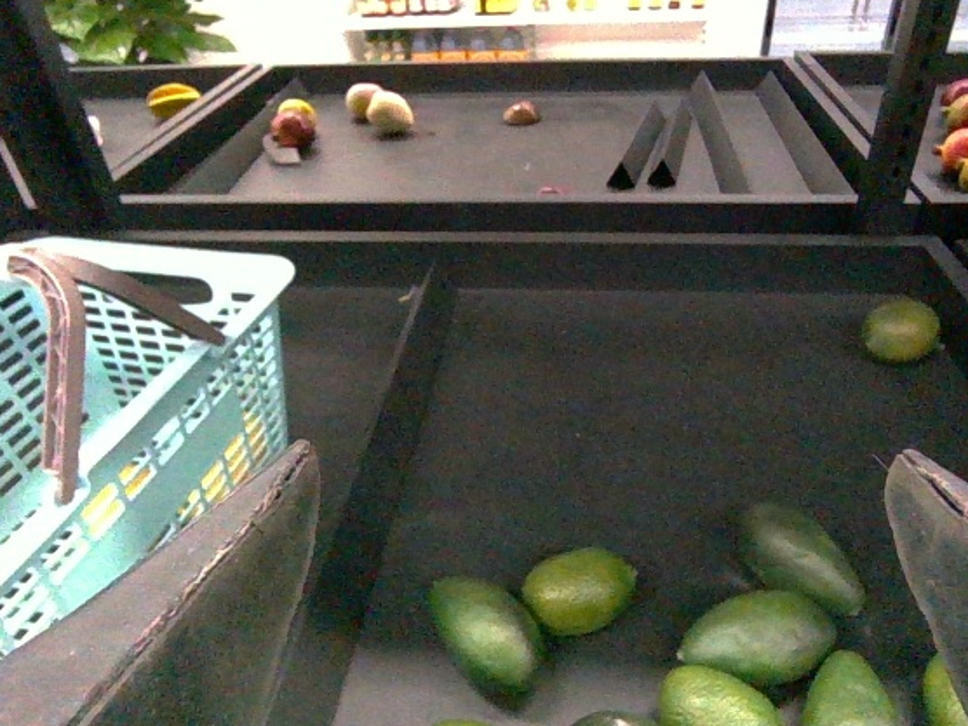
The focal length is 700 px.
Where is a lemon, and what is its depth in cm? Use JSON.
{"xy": [577, 591], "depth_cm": 49.1}
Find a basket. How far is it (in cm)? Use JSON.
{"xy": [168, 465], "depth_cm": 44.7}
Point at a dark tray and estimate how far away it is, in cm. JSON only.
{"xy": [617, 390], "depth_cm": 73.7}
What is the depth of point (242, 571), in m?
0.08
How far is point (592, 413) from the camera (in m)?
0.71
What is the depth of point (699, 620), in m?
0.48
